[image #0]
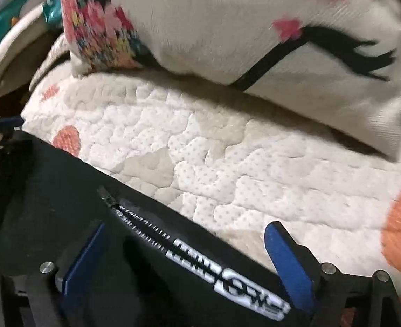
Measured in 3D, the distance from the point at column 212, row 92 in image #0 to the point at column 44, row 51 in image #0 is 40.5 cm.
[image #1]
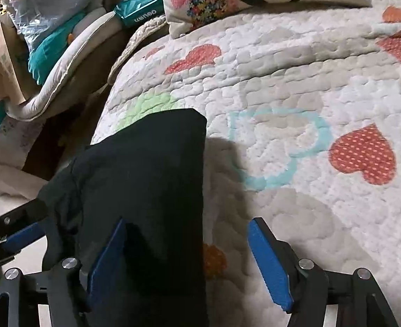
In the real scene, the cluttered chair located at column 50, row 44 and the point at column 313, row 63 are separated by 65.7 cm, point to point.
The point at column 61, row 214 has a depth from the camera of 13.8 cm.
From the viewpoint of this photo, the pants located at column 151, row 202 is 13.2 cm away.
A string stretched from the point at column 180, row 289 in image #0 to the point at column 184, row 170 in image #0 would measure 8.1 cm.
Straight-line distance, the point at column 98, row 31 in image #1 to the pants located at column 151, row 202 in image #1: 48.5 cm.
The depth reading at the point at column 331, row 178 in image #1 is 14.8 cm.
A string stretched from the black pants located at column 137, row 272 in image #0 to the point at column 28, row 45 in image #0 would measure 47.3 cm.
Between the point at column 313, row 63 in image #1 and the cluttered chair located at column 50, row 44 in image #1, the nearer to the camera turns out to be the point at column 313, row 63 in image #1.
